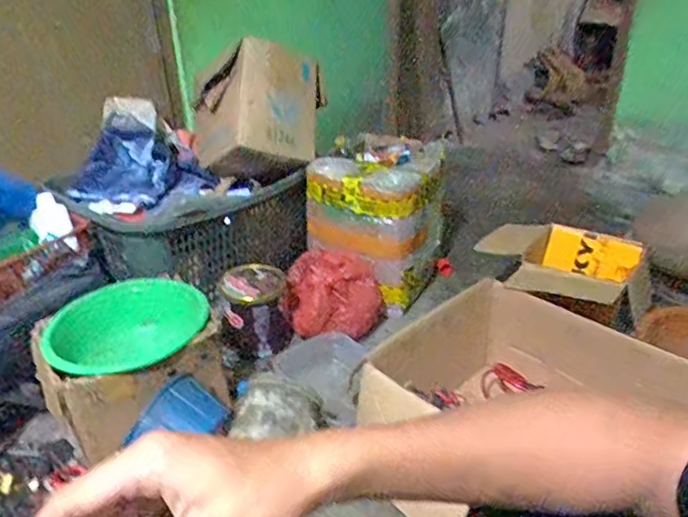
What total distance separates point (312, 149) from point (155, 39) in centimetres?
55.7

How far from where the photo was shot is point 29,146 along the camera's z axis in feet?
4.241

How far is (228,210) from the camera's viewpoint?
4.158 feet

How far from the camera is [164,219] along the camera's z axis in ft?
3.736

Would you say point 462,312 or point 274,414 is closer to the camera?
point 274,414

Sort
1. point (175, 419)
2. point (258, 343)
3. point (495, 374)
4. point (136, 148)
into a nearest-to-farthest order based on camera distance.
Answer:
point (175, 419)
point (495, 374)
point (258, 343)
point (136, 148)

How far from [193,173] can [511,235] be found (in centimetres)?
74.6

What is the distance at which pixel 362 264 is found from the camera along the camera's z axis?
131.0 cm

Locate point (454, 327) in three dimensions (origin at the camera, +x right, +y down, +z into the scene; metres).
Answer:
(0.218, 0.136, 1.133)

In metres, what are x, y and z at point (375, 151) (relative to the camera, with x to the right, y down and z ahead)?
(0.078, -0.267, 1.426)

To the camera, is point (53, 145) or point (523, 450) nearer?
point (523, 450)

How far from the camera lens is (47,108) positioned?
1.308 m

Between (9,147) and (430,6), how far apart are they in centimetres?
98.0

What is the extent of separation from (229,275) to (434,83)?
682 mm

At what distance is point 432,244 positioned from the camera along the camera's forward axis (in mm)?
1329

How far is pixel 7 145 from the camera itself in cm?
127.6

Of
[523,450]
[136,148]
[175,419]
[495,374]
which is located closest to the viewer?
[523,450]

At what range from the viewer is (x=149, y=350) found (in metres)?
0.987

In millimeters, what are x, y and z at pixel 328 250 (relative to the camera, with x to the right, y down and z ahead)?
(-37, -20, 1342)

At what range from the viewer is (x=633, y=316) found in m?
1.041

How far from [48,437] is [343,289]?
625 mm

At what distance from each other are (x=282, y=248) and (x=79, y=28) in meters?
0.704

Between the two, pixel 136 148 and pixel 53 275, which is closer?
pixel 53 275
